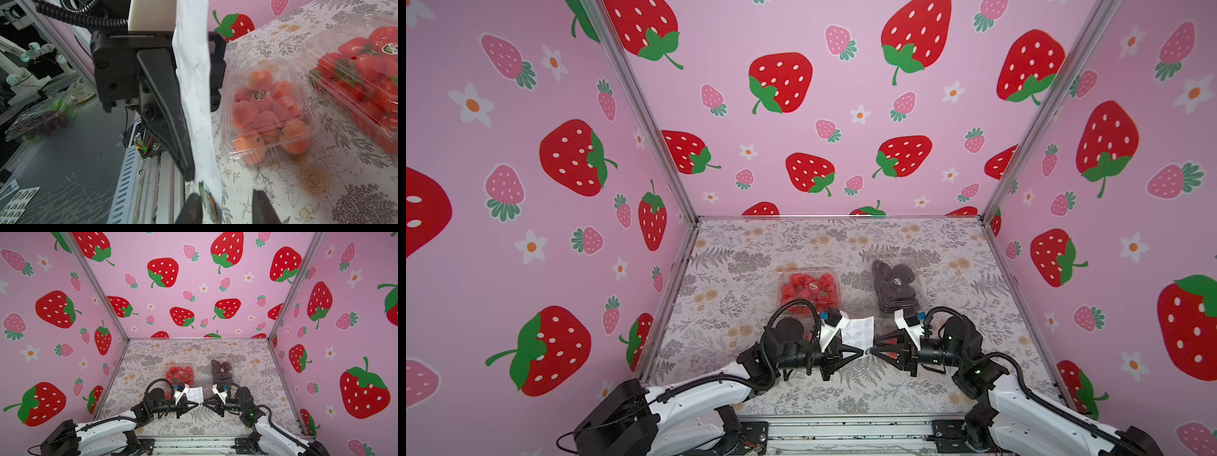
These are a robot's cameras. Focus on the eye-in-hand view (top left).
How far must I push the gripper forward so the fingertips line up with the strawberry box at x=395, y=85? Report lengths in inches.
The strawberry box at x=395, y=85 is 6.3 in ahead.
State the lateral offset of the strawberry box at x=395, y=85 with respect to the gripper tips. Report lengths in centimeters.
20.3 cm right, more or less.
